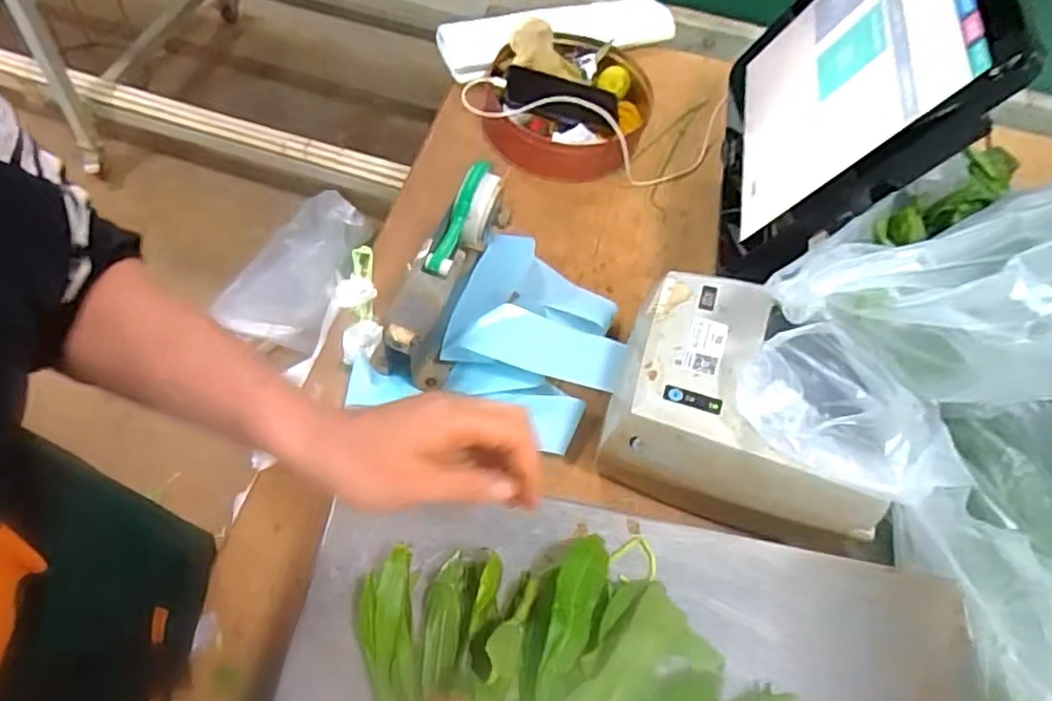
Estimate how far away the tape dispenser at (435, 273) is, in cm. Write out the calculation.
Endpoints: (485, 162), (403, 370)
Actual size: about 22.8 cm
Size in the image = sqrt((485 - 403)^2 + (370 - 162)^2) = 224 px
Focal length: about 640 px
Depth = focal length * actual size / size in the image = 640 * 22.8 / 224 = 65.1 cm
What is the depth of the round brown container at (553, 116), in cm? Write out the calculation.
Endpoints: (463, 98), (651, 98)
Actual size: about 24.8 cm
Size in the image = 651 - 463 = 188 px
Depth = focal length * actual size / size in the image = 640 * 24.8 / 188 = 84.4 cm
